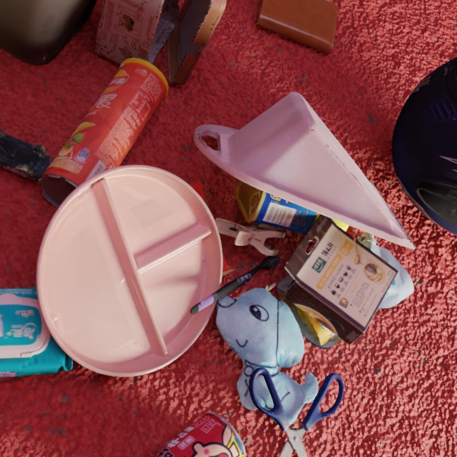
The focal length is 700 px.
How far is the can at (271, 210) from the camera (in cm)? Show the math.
Edges: (235, 195), (311, 226)
Physical span parallel to the image plane ≈ 10.7 cm
Apparent span = √((311 − 235)² + (226 − 195)²) = 82 px
Depth = focal length × physical span ÷ apparent span = 700 × 10.7 ÷ 82 = 91.3 cm
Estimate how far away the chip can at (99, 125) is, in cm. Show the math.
Edges: (155, 66), (54, 205)
Physical span parallel to the image plane ≈ 21.4 cm
Apparent span = √((155 − 54)² + (205 − 66)²) = 172 px
Depth = focal length × physical span ÷ apparent span = 700 × 21.4 ÷ 172 = 87.1 cm
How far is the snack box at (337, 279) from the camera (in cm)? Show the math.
Edges: (294, 251), (377, 310)
Physical span parallel to the image plane ≈ 12.7 cm
Apparent span = √((377 − 294)² + (310 − 251)²) = 102 px
Depth = focal length × physical span ÷ apparent span = 700 × 12.7 ÷ 102 = 87.2 cm
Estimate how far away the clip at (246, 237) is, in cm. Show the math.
Edges: (215, 222), (285, 236)
Physical span parallel to the image plane ≈ 9.0 cm
Apparent span = √((285 − 215)² + (236 − 222)²) = 71 px
Depth = focal length × physical span ÷ apparent span = 700 × 9.0 ÷ 71 = 88.7 cm
